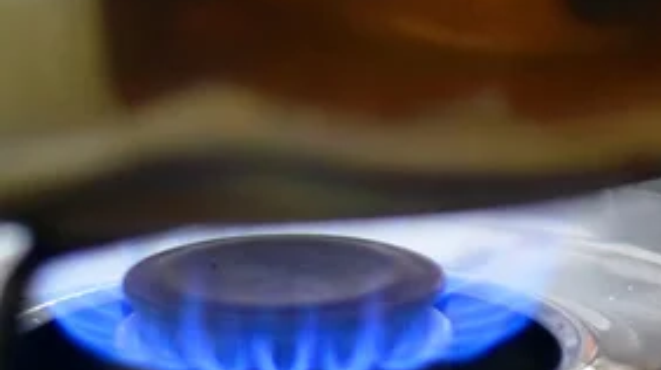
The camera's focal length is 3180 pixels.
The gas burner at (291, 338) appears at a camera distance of 0.712 m.
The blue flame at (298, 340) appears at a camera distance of 0.711 m.
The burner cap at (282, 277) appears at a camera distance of 0.746 m.
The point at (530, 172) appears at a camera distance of 0.634 m.
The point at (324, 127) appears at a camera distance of 0.607 m.
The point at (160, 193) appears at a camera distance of 0.614 m.
